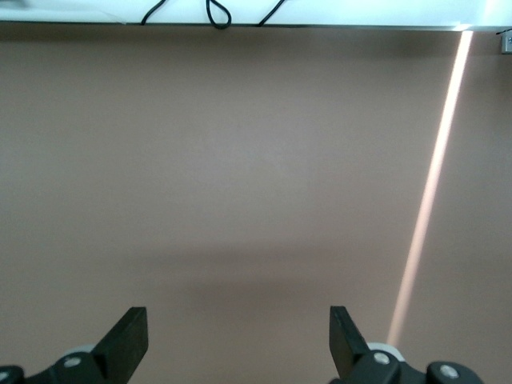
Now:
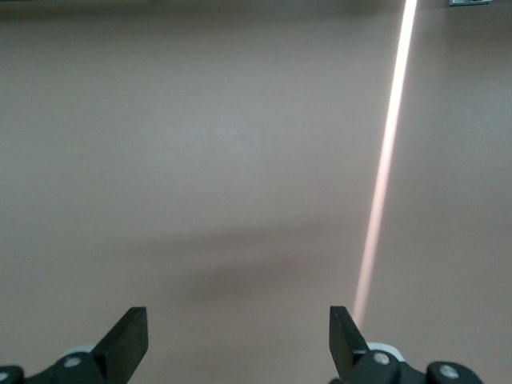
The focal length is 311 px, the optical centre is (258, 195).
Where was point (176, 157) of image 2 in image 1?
[224, 177]
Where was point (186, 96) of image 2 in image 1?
[239, 120]
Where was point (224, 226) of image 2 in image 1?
[263, 249]
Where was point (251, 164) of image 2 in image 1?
[295, 190]
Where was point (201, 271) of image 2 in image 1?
[236, 291]
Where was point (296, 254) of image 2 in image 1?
[331, 283]
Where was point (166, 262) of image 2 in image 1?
[202, 279]
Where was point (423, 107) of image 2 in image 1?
[469, 149]
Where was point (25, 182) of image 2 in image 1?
[79, 188]
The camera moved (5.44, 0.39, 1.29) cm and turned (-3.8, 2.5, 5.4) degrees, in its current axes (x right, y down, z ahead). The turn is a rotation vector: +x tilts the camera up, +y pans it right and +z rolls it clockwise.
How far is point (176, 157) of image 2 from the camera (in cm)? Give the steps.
In image 1: (224, 177)
Lens distortion: small
Without the rotation = (224, 177) rotated by (3.8, -2.5, -5.4) degrees = (207, 160)
Parallax in x = 207 - 176 = 31 px
Pixels from centre = 207 - 258 = -51 px
Depth = (focal length * move right - pixels from centre * move ahead) / parallax = (311 * 5.44 - (-51) * 1.29) / 31 = (1691.84 - (-65.79)) / 31 = 1757.63 / 31 = 56.7 cm
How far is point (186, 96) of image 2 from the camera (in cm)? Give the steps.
In image 1: (239, 120)
Lens distortion: small
Without the rotation = (239, 120) rotated by (3.8, -2.5, -5.4) degrees = (217, 100)
Parallax in x = 217 - 186 = 31 px
Pixels from centre = 217 - 258 = -41 px
Depth = (focal length * move right - pixels from centre * move ahead) / parallax = (311 * 5.44 - (-41) * 1.29) / 31 = (1691.84 - (-52.89)) / 31 = 1744.73 / 31 = 56.3 cm
